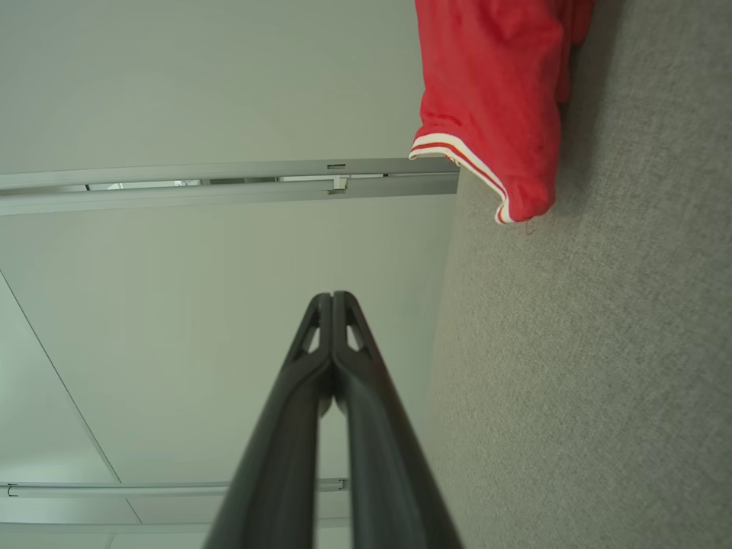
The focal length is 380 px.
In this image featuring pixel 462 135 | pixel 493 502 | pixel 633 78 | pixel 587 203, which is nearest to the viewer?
pixel 633 78

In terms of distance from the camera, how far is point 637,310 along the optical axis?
16.4cm

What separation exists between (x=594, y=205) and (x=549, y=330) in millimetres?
73

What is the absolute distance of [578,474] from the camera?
203 millimetres

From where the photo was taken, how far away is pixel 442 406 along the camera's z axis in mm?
410

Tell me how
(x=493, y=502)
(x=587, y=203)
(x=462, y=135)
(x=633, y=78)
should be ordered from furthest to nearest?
(x=493, y=502), (x=462, y=135), (x=587, y=203), (x=633, y=78)

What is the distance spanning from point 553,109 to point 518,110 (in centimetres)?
1.6

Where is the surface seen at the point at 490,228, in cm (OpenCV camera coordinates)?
(8.8, -3.3, 28.0)

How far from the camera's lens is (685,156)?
0.14 meters

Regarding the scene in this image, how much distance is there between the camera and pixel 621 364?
0.568ft

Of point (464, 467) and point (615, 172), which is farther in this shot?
point (464, 467)

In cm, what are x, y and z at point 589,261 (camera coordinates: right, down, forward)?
(10.4, -0.6, 18.7)

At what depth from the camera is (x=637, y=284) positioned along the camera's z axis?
0.16 meters

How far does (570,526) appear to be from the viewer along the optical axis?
210mm

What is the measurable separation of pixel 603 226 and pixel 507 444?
0.17 meters

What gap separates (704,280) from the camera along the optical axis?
0.452 feet

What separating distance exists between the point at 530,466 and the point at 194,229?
2.022 feet

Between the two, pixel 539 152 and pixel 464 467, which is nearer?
pixel 539 152

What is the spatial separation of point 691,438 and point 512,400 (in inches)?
4.76

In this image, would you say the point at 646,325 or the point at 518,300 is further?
the point at 518,300

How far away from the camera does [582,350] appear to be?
0.640 feet

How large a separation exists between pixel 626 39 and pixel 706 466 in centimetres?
16.5

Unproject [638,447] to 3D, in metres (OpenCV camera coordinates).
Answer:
(0.114, 0.073, 0.167)
